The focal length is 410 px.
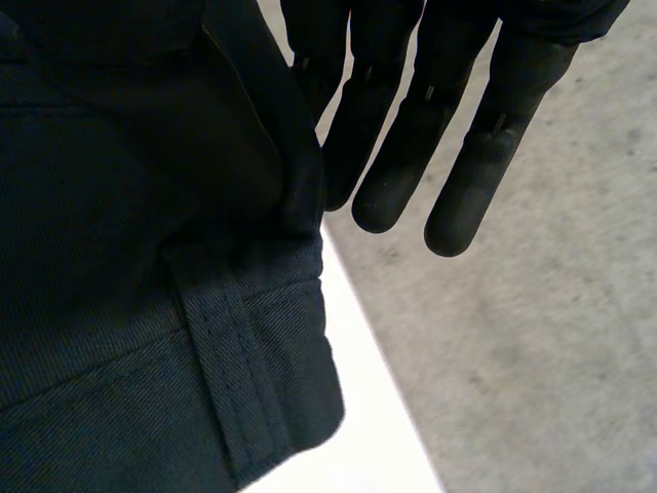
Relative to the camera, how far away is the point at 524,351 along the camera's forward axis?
52.5cm

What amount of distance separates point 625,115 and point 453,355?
0.368 meters

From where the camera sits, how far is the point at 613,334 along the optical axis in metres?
0.490

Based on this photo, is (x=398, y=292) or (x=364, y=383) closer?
(x=364, y=383)

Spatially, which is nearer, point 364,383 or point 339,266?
point 364,383

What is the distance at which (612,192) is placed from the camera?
488 mm

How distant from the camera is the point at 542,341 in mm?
517

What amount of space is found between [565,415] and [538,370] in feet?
0.206

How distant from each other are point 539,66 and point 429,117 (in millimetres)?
34

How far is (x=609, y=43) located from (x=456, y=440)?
1.788 ft

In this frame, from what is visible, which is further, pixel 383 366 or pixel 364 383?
pixel 383 366

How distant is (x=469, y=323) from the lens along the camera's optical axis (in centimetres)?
54.8

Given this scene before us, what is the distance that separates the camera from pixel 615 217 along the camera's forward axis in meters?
0.487

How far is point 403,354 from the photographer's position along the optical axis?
580 millimetres

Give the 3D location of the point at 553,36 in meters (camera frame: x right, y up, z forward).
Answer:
(0.055, 0.049, 0.096)

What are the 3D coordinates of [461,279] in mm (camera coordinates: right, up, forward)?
(186, -50, 551)

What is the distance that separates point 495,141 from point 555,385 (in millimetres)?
511

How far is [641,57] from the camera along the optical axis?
0.476 metres

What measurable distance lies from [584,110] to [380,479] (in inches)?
19.30

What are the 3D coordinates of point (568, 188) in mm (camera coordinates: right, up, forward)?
(306, 69, 505)

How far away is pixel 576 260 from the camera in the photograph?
19.78 inches
